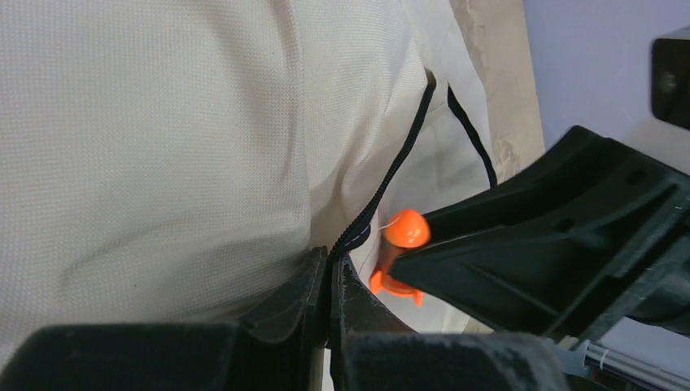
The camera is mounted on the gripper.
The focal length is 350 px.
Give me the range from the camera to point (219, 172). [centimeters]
12.1

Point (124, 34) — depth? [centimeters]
9.8

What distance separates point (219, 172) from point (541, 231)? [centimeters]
13.7

